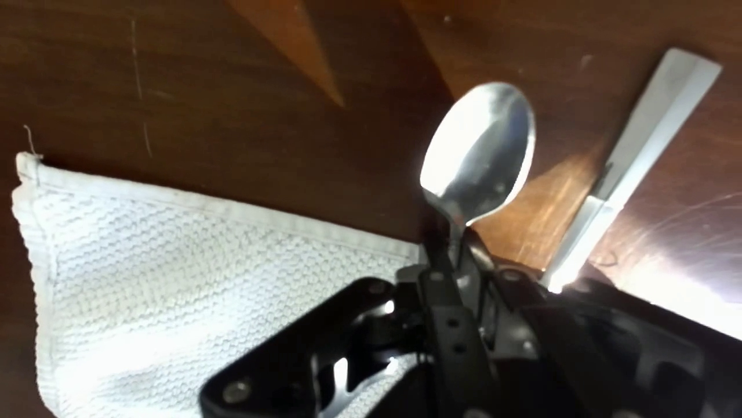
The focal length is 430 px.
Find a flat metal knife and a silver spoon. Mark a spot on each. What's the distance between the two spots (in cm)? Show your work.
Flat metal knife: pixel (655, 125), depth ≈ 13.9 cm
Silver spoon: pixel (481, 150), depth ≈ 14.1 cm
Difference in the image plane ≈ 5.7 cm
Depth difference = 14.1 - 13.9 = 0.2 cm
Straight-line distance = sqrt(difference in the image plane^2 + depth difference^2) = sqrt(5.7^2 + 0.2^2) = 5.7 cm
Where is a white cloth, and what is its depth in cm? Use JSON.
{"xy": [191, 278], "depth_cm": 18.3}
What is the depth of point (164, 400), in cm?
23.3
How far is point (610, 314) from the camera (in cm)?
10.8
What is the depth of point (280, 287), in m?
0.185
